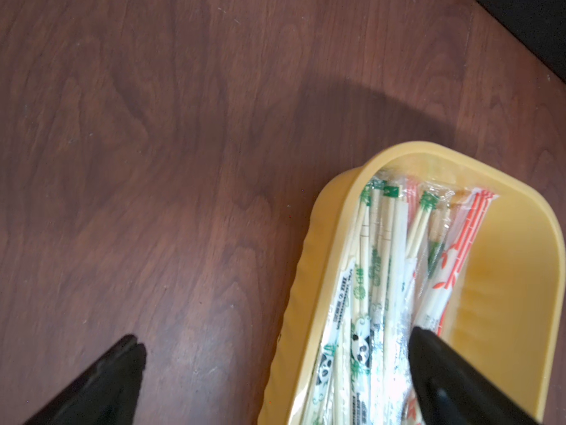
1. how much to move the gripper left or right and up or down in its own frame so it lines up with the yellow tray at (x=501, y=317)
Move the gripper 15.7 cm right and 8.6 cm down.
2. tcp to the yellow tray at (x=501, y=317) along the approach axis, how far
7.4 cm along the approach axis.
